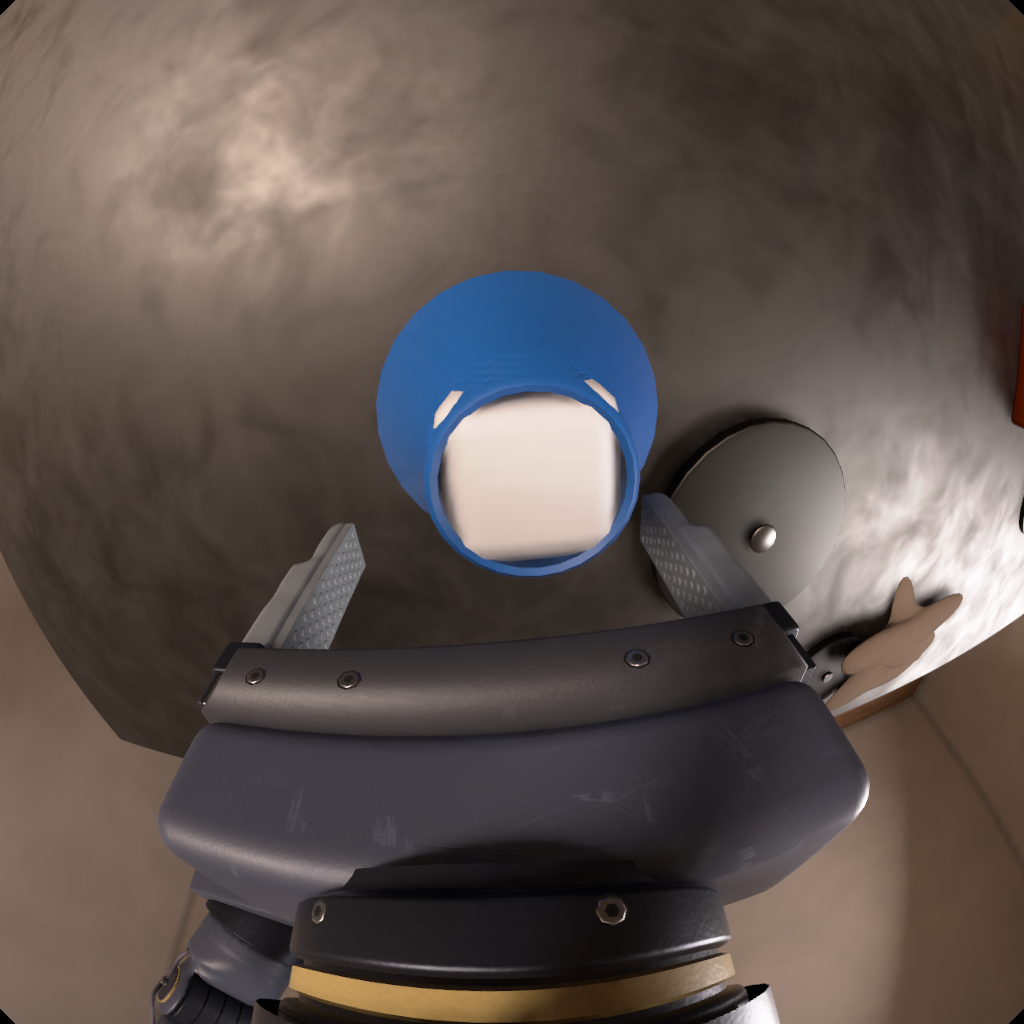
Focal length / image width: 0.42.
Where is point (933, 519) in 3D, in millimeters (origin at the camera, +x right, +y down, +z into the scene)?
(357, 6, 239)

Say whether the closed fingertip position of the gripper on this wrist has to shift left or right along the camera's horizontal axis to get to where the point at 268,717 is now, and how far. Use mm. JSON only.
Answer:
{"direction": "left", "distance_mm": 37}

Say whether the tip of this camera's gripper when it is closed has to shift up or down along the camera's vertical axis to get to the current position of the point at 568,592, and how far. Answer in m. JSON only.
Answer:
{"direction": "down", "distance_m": 0.040}

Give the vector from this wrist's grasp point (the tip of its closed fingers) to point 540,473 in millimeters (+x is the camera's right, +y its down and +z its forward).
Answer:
(9, -13, -105)

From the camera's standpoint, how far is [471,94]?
13.1 centimetres

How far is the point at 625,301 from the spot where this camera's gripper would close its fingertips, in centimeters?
12.1

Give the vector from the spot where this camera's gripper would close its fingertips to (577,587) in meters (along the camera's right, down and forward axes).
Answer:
(0.043, 0.036, 0.082)

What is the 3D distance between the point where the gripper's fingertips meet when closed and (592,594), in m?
0.11

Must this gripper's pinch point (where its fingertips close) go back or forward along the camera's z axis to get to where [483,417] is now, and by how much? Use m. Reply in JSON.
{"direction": "back", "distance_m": 0.107}

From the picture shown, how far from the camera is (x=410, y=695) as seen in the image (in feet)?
0.21

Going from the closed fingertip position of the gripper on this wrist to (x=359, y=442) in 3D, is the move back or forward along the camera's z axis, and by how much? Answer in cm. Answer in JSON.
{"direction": "forward", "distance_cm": 4.1}

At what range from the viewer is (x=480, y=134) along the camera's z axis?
14.1 cm

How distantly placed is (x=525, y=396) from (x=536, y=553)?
0.93 inches

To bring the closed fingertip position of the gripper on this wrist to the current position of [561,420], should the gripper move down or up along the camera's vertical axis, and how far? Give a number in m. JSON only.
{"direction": "up", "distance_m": 0.020}

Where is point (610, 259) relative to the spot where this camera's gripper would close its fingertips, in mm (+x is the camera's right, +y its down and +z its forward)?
(50, -123, 6)

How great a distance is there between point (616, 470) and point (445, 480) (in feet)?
0.08

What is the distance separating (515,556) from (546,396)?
2.5 cm

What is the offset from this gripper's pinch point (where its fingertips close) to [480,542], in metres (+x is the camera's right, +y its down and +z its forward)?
(0.000, -0.003, -0.100)

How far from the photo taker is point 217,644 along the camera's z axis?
10.40 inches

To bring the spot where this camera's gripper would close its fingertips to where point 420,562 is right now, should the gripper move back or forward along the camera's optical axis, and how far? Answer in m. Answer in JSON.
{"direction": "forward", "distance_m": 0.072}
